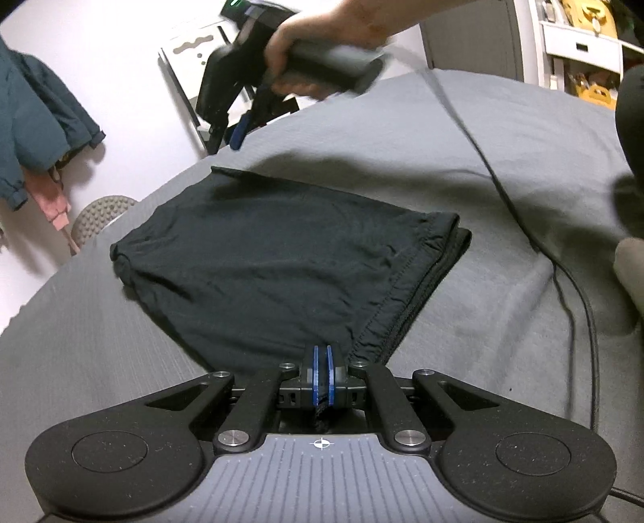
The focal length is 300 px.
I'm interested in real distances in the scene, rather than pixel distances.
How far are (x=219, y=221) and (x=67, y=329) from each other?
0.216 meters

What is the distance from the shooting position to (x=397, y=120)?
1.245ft

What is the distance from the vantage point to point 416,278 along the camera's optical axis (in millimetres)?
177

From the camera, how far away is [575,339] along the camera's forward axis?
121 mm

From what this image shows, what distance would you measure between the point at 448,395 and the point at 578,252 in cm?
16.9

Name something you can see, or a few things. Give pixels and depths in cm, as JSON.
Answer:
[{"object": "black garment", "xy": [282, 262], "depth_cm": 21.8}, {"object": "grey bed sheet", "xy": [463, 169], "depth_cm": 25.2}]

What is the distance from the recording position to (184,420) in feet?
0.207

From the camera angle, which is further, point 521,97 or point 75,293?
point 521,97

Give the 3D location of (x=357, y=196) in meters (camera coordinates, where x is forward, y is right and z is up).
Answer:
(0.256, 0.032, 0.071)

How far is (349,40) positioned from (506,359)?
263mm

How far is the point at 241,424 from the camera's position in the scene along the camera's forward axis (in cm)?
6.4

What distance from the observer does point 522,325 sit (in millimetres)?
138

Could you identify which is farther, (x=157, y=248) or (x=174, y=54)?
(x=174, y=54)

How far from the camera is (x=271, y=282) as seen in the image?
0.208 meters

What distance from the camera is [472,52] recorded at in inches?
61.76

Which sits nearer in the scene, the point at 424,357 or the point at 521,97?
the point at 424,357

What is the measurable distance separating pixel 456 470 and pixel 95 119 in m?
1.647

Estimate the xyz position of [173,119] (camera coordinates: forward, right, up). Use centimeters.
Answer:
(125.9, -75.1, 80.8)
